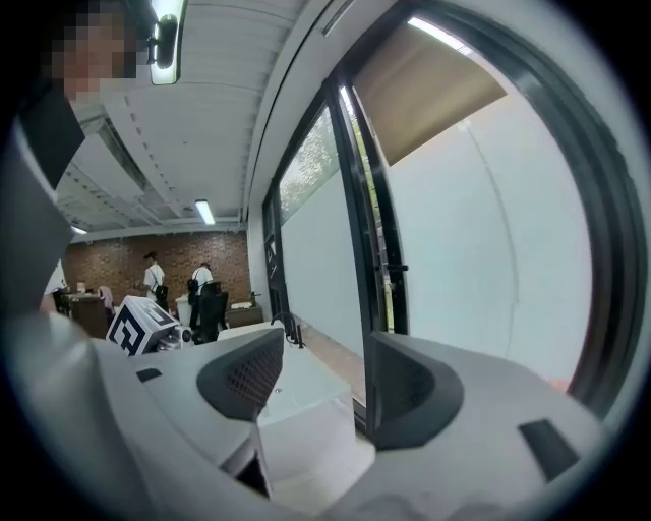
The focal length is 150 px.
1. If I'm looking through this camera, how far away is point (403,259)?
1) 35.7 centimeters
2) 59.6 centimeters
2) 59.6 centimeters
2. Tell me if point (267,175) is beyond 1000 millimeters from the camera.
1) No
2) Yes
2) Yes
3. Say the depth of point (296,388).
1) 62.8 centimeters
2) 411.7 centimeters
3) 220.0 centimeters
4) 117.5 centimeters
1) 62.8 centimeters
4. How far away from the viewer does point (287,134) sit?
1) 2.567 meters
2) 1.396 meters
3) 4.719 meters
2) 1.396 meters
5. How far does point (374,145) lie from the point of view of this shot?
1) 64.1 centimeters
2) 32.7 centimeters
1) 64.1 centimeters
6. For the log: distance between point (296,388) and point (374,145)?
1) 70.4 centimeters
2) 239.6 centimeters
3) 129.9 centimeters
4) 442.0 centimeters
3) 129.9 centimeters
